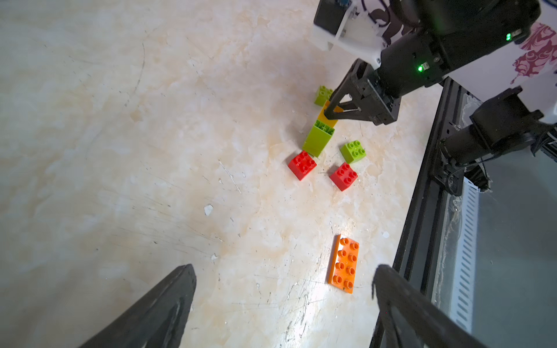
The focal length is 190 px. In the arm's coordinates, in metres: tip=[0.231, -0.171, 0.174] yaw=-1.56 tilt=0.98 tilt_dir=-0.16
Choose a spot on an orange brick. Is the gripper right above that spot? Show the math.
Orange brick: pixel (347, 248)
Going straight down, the gripper lands at: (247, 277)
Offset right in the image ≈ 0.136 m
Offset up in the image ≈ 0.034 m
Image right, in the arm's axes = (cos(yaw), sin(yaw)) = (cos(-1.56), sin(-1.56)) = (0.011, -1.000)
Image up, in the arm's axes = (-sin(yaw), cos(yaw)) = (1.000, 0.011)
Move = offset right × image right + offset up × image up = 0.136 × (0.011, -1.000) + 0.034 × (1.000, 0.011) = (0.035, -0.136) m
New position = tip + move = (0.231, -0.171) + (0.035, -0.136) = (0.266, -0.307) m
Distance to move = √(0.035² + (-0.136)²) = 0.140 m
Lined up (within 0.02 m)? 0.140 ≥ 0.02, so no
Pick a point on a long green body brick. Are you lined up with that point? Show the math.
Long green body brick: pixel (322, 132)
Going straight down, the gripper lands at: (247, 277)
Offset right in the image ≈ 0.091 m
Offset up in the image ≈ 0.179 m
Image right, in the arm's axes = (cos(yaw), sin(yaw)) = (cos(-1.56), sin(-1.56)) = (0.011, -1.000)
Image up, in the arm's axes = (-sin(yaw), cos(yaw)) = (1.000, 0.011)
Move = offset right × image right + offset up × image up = 0.091 × (0.011, -1.000) + 0.179 × (1.000, 0.011) = (0.180, -0.089) m
New position = tip + move = (0.231, -0.171) + (0.180, -0.089) = (0.411, -0.260) m
Distance to move = √(0.180² + (-0.089)²) = 0.201 m
Lined up (within 0.02 m)? 0.201 ≥ 0.02, so no
